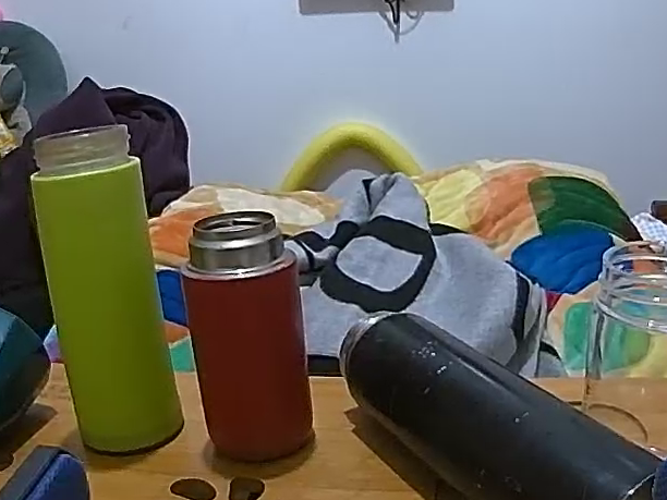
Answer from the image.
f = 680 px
I'm wondering how far the black tumbler cup seen at column 558, row 480 is from the red flask seen at column 238, row 279. Answer in a sentence.

My estimate is 17.4 centimetres.

how wide is the red flask, more than 10 centimetres? True or false?

false

i need the depth for the green bottle
Tell me briefly.

Estimated at 32.0 centimetres.

